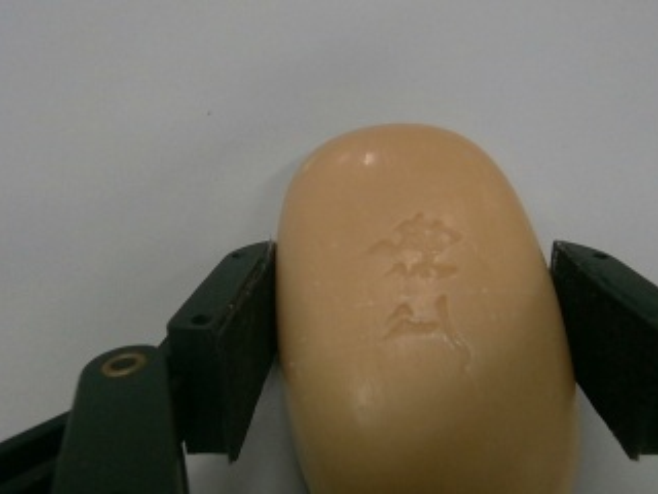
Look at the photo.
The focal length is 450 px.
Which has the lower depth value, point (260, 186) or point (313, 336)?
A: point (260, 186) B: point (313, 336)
B
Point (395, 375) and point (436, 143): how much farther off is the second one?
2.3 cm.
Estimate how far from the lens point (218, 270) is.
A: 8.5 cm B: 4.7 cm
A
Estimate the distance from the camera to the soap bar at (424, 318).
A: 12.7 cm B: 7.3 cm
B
